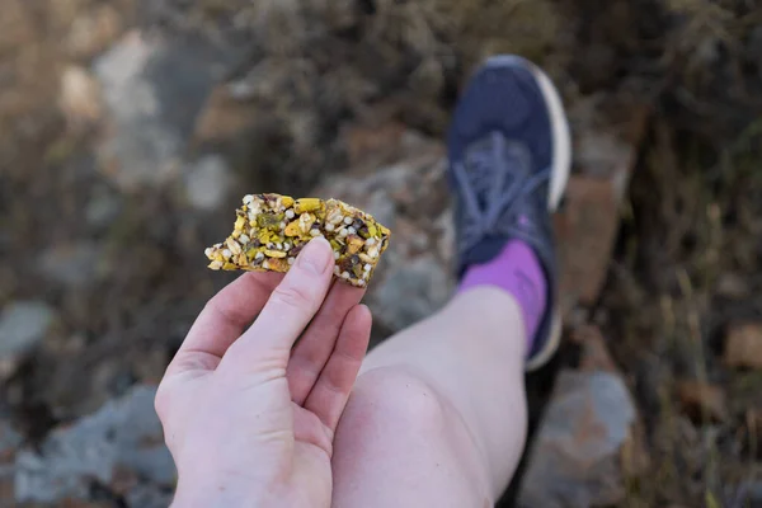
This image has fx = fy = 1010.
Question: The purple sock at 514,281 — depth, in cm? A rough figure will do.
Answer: Roughly 72 centimetres.

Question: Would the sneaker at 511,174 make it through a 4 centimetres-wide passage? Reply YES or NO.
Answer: NO

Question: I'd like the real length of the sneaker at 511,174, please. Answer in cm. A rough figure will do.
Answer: My estimate is 24 centimetres.

